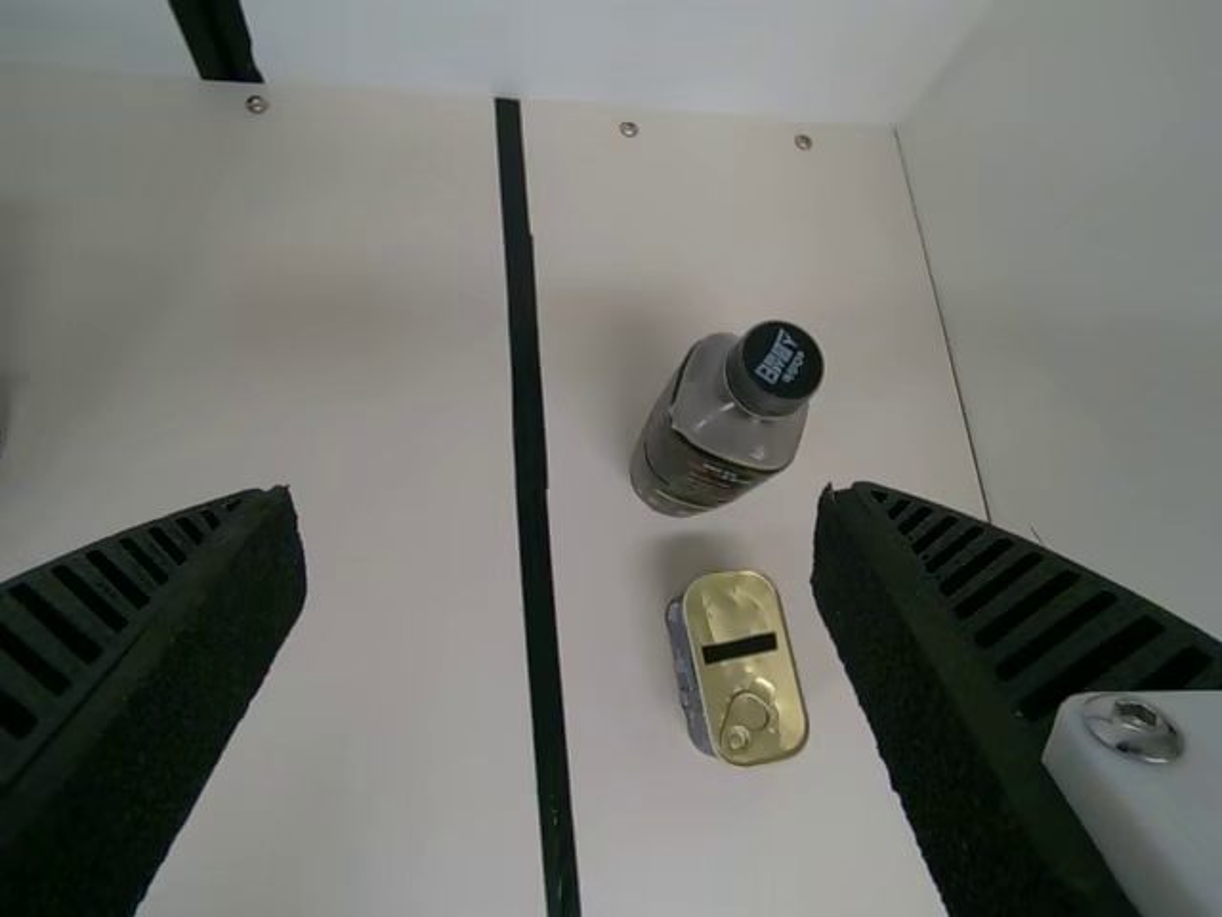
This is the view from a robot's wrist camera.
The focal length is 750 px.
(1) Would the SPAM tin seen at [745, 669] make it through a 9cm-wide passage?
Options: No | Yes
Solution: Yes
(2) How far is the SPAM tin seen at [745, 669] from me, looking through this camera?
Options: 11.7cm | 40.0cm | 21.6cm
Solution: 40.0cm
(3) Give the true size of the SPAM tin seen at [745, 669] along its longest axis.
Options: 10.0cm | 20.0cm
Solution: 10.0cm
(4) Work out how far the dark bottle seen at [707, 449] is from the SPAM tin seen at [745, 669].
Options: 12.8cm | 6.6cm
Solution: 12.8cm
